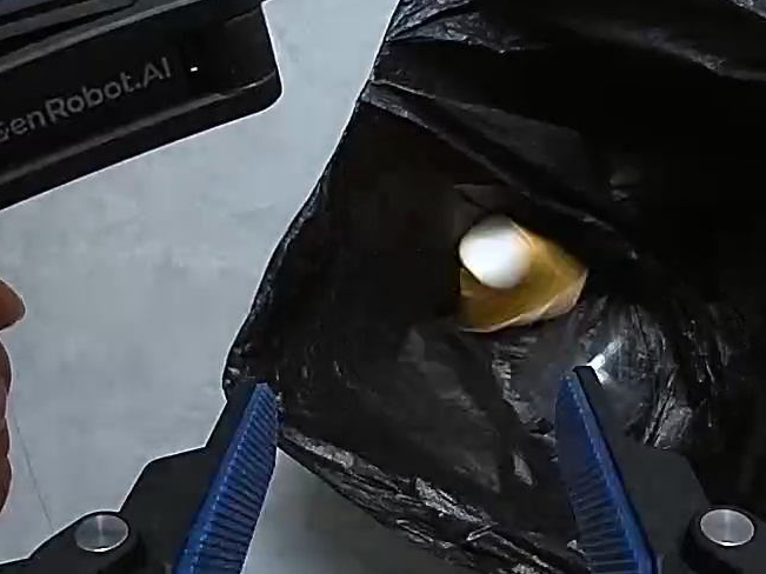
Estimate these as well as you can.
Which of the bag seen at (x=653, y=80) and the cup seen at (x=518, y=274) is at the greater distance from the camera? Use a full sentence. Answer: Of the two, the bag seen at (x=653, y=80) and the cup seen at (x=518, y=274), the farther is the cup.
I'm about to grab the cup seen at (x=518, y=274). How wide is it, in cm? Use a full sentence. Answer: The physical width of the cup seen at (x=518, y=274) comes out to 9.5 centimeters.
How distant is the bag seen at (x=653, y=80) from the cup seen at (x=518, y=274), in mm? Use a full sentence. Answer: The distance of the cup seen at (x=518, y=274) from the bag seen at (x=653, y=80) is about 170 millimeters.
